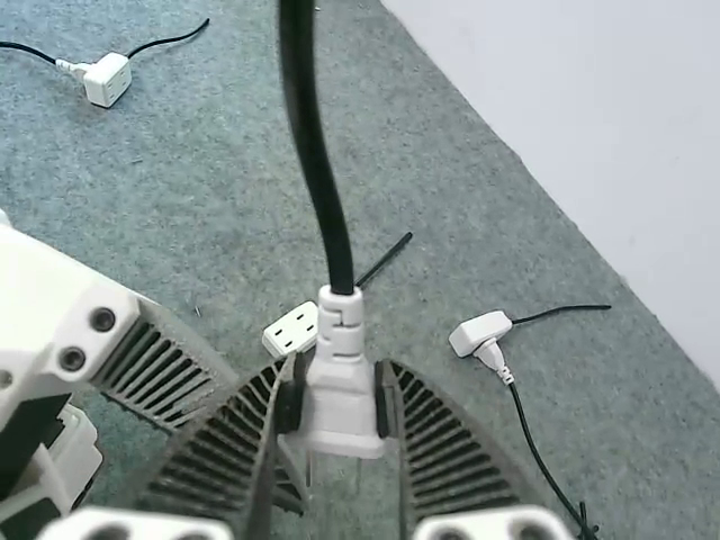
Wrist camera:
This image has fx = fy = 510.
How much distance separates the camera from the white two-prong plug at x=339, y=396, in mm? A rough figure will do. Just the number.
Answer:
125
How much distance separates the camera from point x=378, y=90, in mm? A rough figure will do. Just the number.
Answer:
577
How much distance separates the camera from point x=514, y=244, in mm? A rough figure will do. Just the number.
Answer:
514
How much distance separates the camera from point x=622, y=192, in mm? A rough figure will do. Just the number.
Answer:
503
